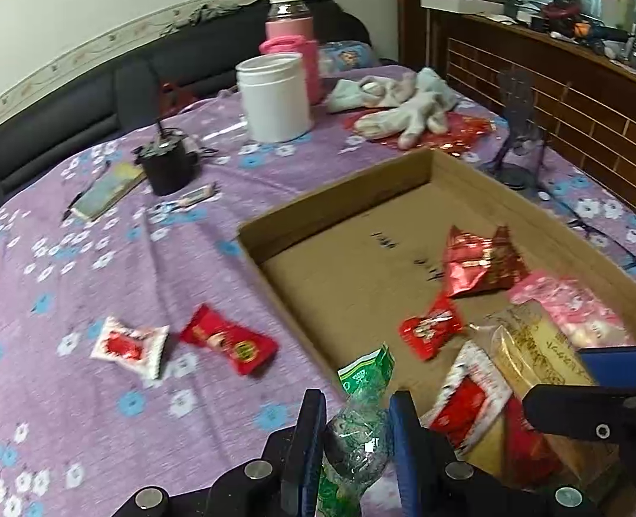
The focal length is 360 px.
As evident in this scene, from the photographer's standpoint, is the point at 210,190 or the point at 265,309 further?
the point at 210,190

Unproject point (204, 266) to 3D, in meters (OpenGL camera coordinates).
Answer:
(-0.096, -0.005, -0.297)

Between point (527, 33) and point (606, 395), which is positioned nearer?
point (606, 395)

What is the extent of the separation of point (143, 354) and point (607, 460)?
0.280 metres

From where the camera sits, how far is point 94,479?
176 mm

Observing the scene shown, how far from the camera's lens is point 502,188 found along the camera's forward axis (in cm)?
27.7

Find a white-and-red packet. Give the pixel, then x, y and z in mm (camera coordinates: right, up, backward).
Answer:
(128, 346), at (-142, -60, -237)

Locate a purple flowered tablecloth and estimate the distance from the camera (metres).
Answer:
[65, 430], 0.203 metres

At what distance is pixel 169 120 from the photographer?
58.4 cm

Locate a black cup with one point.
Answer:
(166, 167)

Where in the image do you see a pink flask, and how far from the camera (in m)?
(292, 42), 0.456 m

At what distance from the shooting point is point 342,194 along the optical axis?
304mm

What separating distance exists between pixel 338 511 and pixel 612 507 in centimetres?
15.2

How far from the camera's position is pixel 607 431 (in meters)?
0.072

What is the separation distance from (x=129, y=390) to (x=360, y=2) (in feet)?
5.953

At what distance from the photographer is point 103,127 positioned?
119.7 centimetres

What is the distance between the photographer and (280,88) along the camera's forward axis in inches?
15.82

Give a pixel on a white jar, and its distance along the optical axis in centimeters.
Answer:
[275, 97], 40.8 centimeters

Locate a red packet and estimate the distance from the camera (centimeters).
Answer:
(229,340), 22.7 centimeters

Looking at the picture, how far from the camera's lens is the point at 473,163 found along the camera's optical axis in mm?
374

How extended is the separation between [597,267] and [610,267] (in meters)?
0.012

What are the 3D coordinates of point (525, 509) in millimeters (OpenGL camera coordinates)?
(45, -54, -55)
